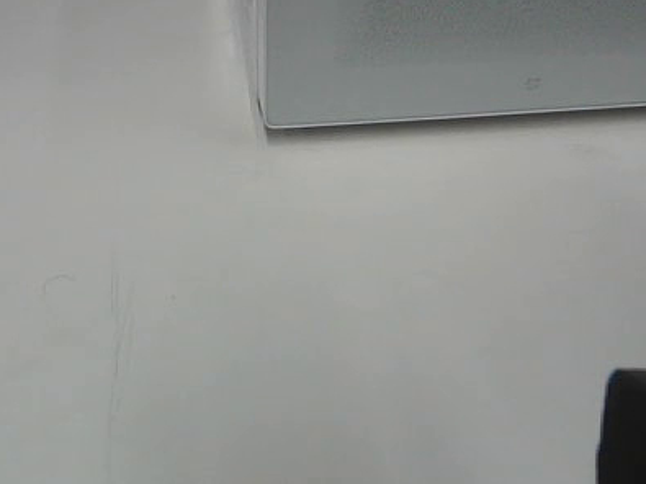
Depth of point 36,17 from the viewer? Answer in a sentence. The estimated depth of point 36,17 from the camera is 25.0in.
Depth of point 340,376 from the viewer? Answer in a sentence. The estimated depth of point 340,376 from the camera is 16.8in.
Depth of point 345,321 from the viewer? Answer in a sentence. The estimated depth of point 345,321 from the camera is 17.8in.
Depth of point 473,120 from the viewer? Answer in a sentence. The estimated depth of point 473,120 from the camera is 22.5in.
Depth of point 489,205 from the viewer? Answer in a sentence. The estimated depth of point 489,205 from the camera is 20.4in.
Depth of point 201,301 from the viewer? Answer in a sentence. The estimated depth of point 201,301 from the camera is 17.9in.
